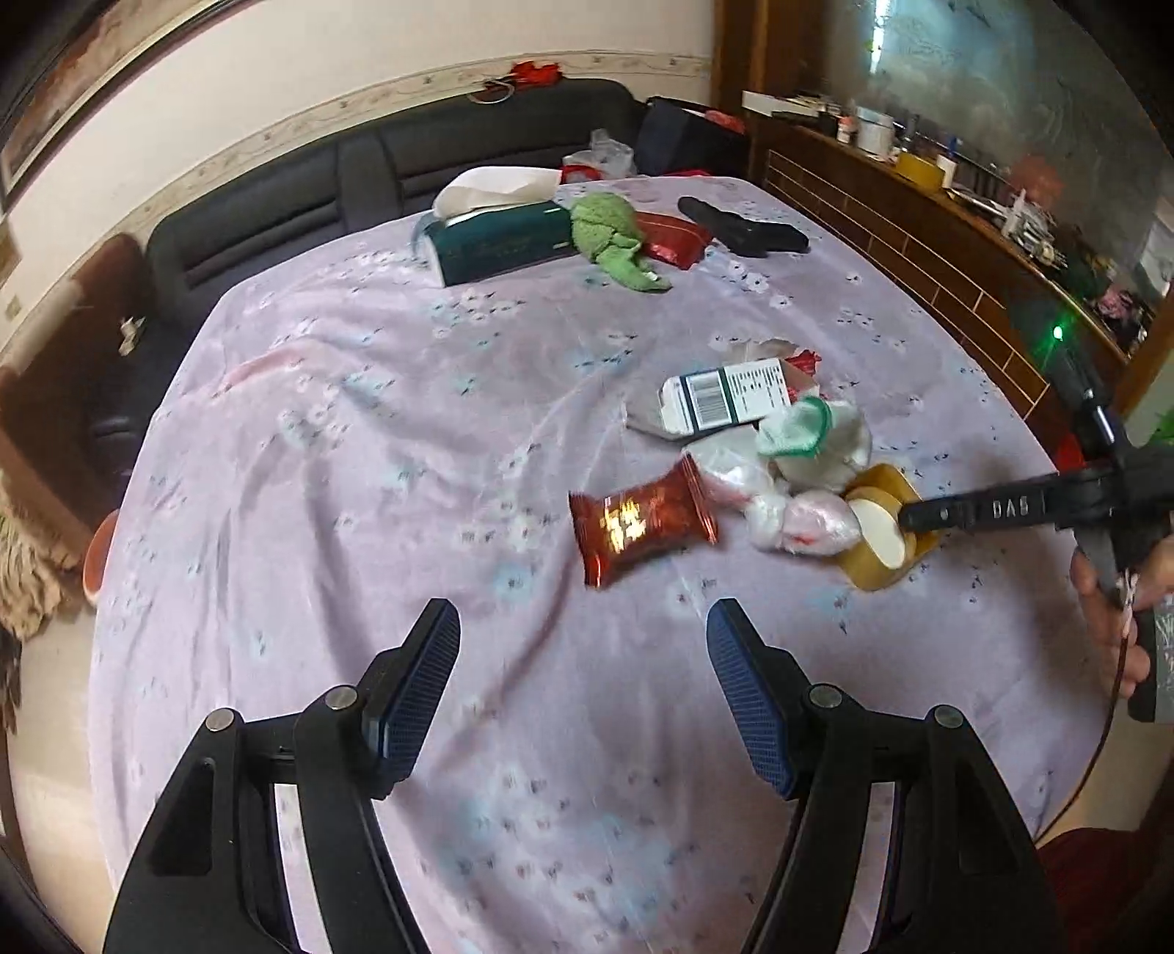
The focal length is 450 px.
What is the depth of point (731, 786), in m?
0.17
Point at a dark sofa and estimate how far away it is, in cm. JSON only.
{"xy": [293, 191], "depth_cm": 95.5}
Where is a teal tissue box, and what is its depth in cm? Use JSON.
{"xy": [508, 242], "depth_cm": 39.0}
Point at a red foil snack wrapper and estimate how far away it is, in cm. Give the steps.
Pixel: (642, 525)
Edge pixels: (577, 544), (709, 499)
Apparent size = √((709 - 577)² + (544 - 499)²) = 139 px
Real size ≈ 7.2 cm
Distance = focal length · real size / apparent size = 450 · 7.2 / 139 = 23.3 cm
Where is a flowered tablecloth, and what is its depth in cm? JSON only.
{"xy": [365, 441], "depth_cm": 29.0}
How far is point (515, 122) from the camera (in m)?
1.04
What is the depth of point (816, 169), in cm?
79.9
